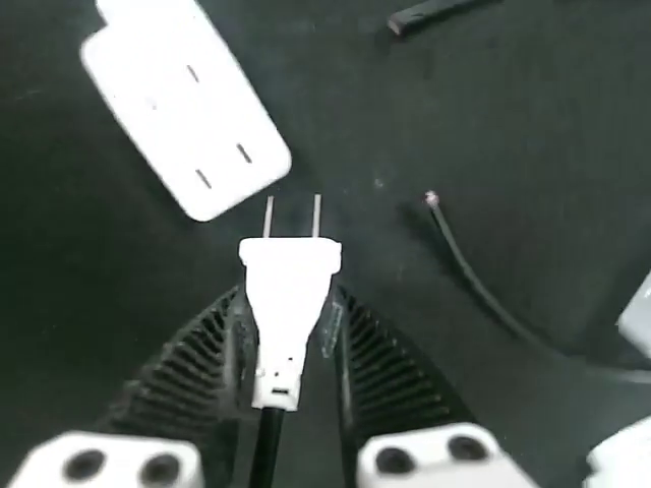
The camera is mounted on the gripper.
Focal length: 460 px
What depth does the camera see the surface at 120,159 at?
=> 5.3 inches.
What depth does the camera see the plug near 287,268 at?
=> 4.5 inches.
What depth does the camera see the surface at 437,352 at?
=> 6.7 inches.
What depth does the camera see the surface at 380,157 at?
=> 5.6 inches.
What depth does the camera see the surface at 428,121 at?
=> 5.5 inches.
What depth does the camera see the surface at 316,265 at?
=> 4.5 inches.
